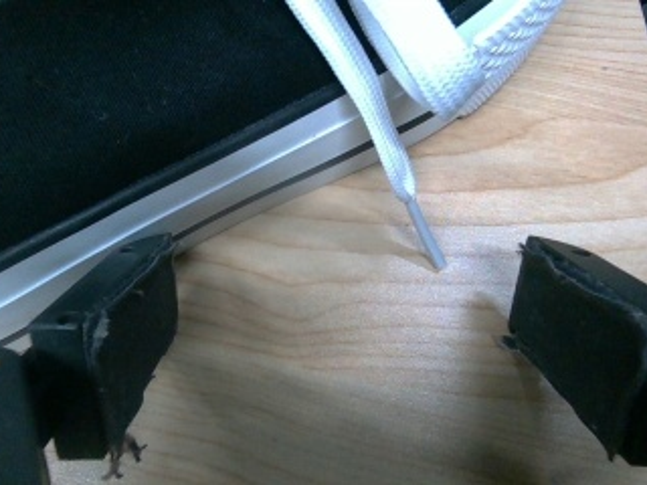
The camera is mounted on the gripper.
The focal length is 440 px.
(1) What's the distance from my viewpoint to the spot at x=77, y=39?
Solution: Approx. 6.9 cm.
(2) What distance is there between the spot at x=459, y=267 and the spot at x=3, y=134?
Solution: Approx. 10.0 cm.
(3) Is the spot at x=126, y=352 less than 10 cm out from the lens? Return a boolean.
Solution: True
